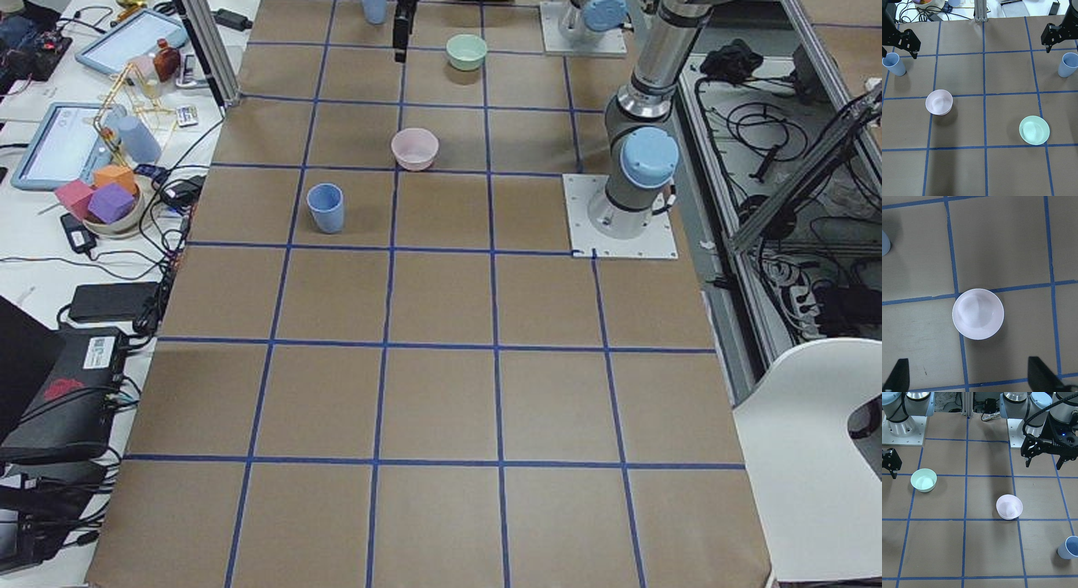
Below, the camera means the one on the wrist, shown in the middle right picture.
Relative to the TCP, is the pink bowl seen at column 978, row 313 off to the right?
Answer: Yes
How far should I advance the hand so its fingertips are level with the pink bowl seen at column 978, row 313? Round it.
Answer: For the fingertips to be even with the pink bowl seen at column 978, row 313, the arm must advance 33 cm.
